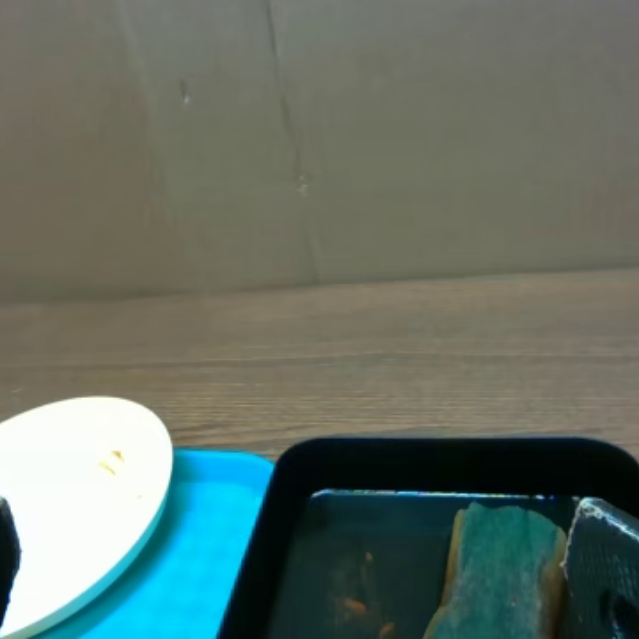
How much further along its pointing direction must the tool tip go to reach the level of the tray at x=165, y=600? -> 143mm along the approach axis.
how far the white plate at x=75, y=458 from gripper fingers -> My estimate: 359mm.
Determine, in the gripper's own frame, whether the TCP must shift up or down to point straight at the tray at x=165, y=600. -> In the tool frame, the vertical direction toward the tray at x=165, y=600 is down.
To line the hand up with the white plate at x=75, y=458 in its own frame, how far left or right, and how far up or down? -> It's 155mm left and 192mm down in the gripper's frame.
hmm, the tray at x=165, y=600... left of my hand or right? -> Left, judging by the image.
